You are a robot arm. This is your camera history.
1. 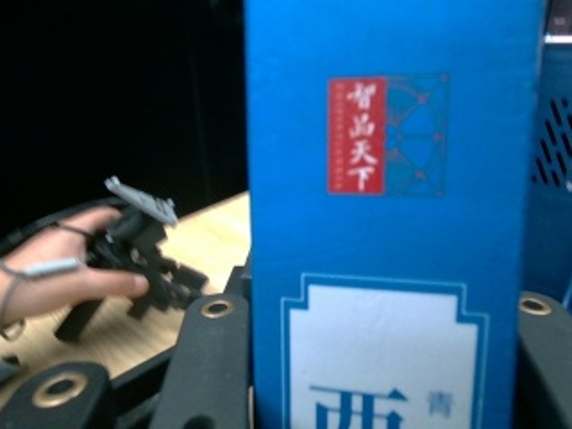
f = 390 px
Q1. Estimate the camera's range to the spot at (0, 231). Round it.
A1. About 115 centimeters

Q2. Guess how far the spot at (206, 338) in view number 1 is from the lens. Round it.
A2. About 7 centimeters

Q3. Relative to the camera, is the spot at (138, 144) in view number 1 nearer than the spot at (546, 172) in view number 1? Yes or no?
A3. No

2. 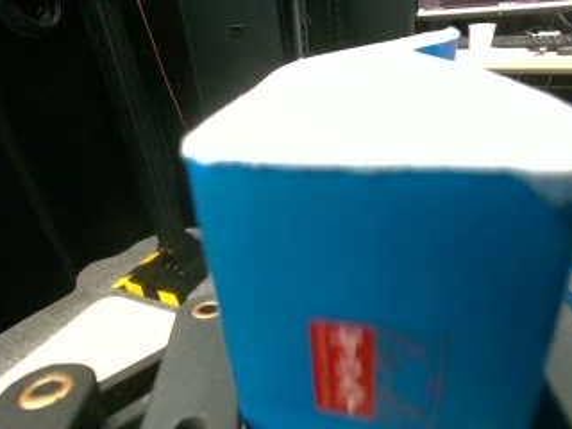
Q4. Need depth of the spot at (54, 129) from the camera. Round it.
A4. About 121 centimeters

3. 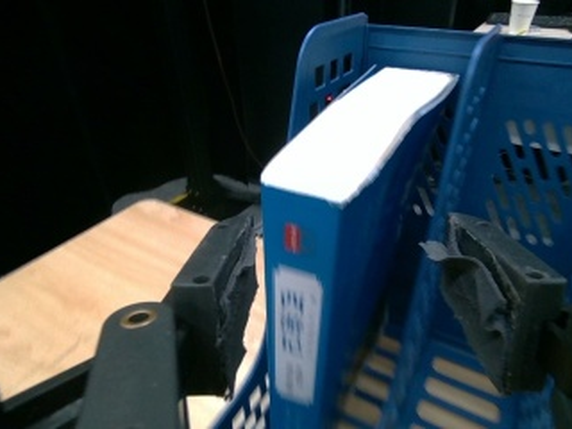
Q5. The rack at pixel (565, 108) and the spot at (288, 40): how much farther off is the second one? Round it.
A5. About 105 centimeters

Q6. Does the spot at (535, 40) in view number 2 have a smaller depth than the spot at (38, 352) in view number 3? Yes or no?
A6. No

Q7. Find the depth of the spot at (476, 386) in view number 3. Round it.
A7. About 31 centimeters

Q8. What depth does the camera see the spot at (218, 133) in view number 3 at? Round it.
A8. About 161 centimeters

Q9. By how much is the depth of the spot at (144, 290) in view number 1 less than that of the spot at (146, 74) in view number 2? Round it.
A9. 89 centimeters

